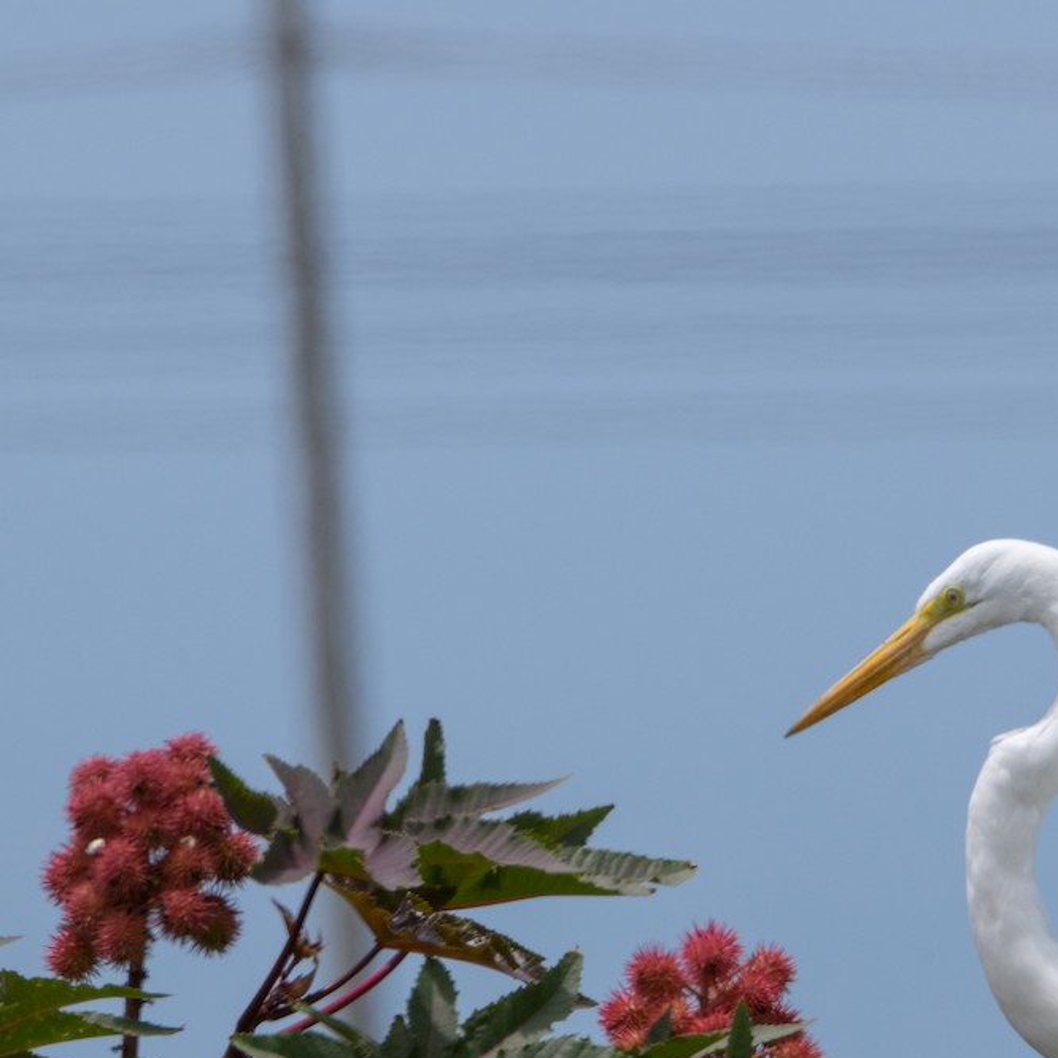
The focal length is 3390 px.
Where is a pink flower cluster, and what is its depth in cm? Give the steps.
Location: (145, 860)
Edges: (84, 977), (202, 737)
Size in pixels = √((202 - 84)² + (977 - 737)²) = 267 px
True size ≈ 16.3 cm
Depth = focal length × true size / size in pixels = 3390 × 16.3 / 267 = 207.0 cm
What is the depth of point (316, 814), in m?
1.991
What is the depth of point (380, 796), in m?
2.011
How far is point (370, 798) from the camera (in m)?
2.008
